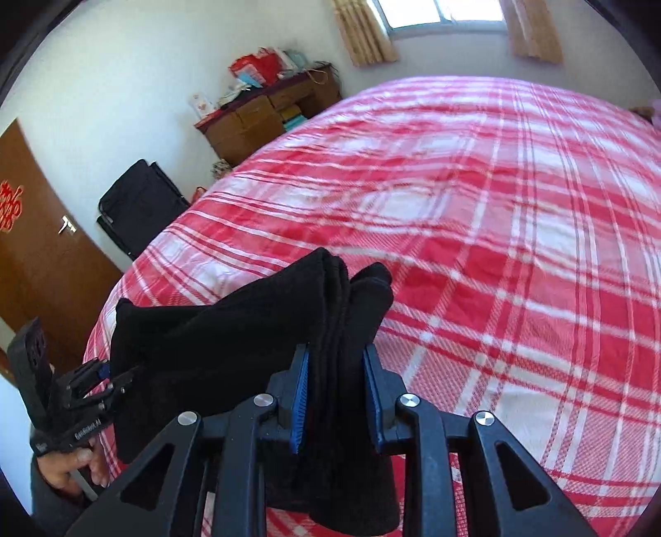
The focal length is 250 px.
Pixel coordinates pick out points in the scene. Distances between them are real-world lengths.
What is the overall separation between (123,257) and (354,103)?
1900mm

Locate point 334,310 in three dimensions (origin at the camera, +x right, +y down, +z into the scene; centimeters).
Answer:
(0.1, 1.4, 13.4)

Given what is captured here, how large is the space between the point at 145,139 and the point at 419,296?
218.2 cm

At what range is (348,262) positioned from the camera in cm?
22.1

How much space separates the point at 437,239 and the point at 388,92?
830mm

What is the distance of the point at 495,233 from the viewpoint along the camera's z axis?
0.611ft

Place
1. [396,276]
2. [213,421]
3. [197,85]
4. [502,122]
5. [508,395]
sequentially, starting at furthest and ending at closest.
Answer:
1. [197,85]
2. [502,122]
3. [396,276]
4. [508,395]
5. [213,421]

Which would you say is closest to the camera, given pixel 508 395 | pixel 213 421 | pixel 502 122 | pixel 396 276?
pixel 213 421

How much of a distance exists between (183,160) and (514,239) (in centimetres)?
220.2

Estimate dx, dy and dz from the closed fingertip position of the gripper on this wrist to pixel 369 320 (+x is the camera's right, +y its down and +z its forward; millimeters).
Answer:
(19, -17, 4)

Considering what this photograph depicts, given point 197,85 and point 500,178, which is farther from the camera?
point 197,85

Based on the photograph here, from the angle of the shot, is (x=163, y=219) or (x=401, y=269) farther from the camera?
(x=163, y=219)

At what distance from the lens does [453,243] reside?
19.7cm

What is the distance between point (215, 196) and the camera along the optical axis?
1.503ft

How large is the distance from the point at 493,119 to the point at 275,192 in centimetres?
43.9

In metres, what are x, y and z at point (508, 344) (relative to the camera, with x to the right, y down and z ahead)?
(0.112, 0.039, 0.131)

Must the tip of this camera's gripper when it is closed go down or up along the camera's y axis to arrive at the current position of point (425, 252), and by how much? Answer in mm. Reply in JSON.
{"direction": "up", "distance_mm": 62}

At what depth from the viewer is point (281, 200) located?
1.148 ft

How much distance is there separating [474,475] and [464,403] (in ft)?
0.278

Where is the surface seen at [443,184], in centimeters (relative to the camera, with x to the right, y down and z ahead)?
(12.7, -11.3, 25.8)

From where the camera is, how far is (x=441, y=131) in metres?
0.356

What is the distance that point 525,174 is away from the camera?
22.3 cm

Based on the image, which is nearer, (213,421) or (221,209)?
(213,421)

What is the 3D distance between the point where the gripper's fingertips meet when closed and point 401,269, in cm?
10.0

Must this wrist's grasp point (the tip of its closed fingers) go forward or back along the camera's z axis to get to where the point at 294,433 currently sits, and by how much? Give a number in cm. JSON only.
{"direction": "back", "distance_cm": 6.3}

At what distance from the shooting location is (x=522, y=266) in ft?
0.521

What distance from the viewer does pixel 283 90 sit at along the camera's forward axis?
1565mm
